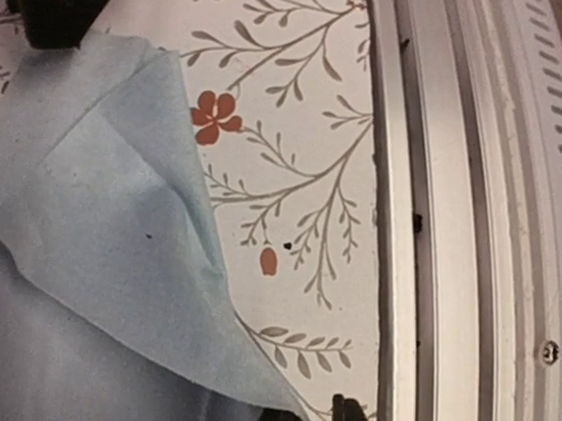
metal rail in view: 1
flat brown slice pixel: no flat brown slice in this image
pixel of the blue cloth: column 87, row 277
